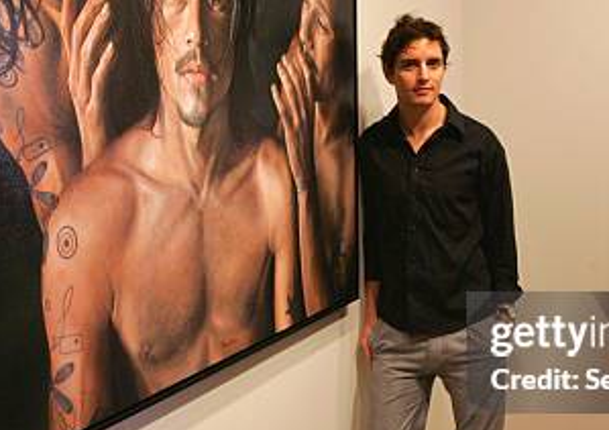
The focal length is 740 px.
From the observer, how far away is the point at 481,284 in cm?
210

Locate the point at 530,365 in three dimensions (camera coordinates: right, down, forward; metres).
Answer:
(0.92, 0.61, 2.96)

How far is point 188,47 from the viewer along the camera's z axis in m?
1.45

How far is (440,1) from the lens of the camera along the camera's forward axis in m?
2.72

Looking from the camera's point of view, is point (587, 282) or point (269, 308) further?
point (587, 282)

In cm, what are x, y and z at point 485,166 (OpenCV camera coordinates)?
(51, -14, 205)

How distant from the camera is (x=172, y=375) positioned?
146 centimetres

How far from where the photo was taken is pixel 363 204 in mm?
2180

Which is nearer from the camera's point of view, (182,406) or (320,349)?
(182,406)

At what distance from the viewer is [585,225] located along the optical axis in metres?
2.81

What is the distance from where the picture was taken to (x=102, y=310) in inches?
50.7

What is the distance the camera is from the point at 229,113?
1.57 metres

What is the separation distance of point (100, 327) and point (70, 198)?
0.23m

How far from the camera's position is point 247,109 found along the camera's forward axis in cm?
163

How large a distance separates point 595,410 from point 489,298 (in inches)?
43.2

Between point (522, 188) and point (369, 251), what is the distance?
3.32ft

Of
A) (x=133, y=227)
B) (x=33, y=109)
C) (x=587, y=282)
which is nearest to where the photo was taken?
(x=33, y=109)

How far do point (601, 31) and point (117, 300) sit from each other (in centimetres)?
214

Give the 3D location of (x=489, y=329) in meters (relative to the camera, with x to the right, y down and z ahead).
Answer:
(0.54, 0.33, 2.12)

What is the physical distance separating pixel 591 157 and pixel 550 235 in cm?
34

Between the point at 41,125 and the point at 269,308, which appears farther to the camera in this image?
the point at 269,308

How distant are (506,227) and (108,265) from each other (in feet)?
4.04

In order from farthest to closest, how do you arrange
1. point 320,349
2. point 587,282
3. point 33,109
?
point 587,282 > point 320,349 > point 33,109
